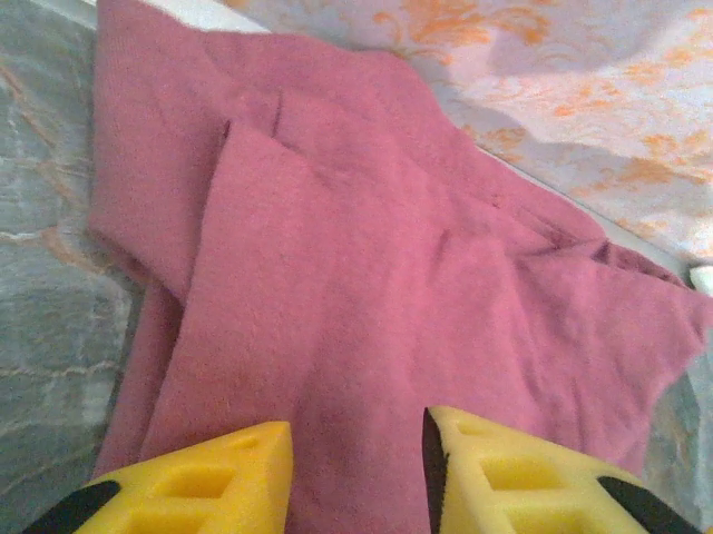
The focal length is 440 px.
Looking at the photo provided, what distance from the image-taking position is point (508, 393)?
0.140m

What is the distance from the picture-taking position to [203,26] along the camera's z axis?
5.01 inches

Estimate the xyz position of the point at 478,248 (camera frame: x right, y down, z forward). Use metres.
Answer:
(0.044, -0.007, 0.152)

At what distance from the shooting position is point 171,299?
0.095 meters

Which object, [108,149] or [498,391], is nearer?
[108,149]

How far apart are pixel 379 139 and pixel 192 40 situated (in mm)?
57

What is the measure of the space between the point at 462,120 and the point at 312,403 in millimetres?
135

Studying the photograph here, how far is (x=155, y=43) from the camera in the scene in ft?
0.326

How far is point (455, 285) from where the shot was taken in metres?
0.143

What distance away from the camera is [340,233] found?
11.5cm

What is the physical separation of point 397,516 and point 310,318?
0.055 m

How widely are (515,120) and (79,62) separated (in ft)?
0.510

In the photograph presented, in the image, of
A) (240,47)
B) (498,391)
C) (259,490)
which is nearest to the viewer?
(259,490)

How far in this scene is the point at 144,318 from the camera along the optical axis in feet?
0.312

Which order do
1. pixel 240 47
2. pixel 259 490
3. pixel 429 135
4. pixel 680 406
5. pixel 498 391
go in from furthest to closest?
pixel 680 406 > pixel 429 135 > pixel 498 391 > pixel 240 47 > pixel 259 490

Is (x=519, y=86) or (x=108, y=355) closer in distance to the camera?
(x=108, y=355)

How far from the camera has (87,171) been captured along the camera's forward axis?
0.095 metres

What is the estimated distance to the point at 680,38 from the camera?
13.5 centimetres

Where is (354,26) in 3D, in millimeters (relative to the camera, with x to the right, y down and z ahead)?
(1, -79, 143)

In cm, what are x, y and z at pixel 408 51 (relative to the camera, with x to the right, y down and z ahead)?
(2.0, -7.5, 15.1)

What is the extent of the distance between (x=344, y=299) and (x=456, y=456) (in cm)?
5.2

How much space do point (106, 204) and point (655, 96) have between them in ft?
0.606
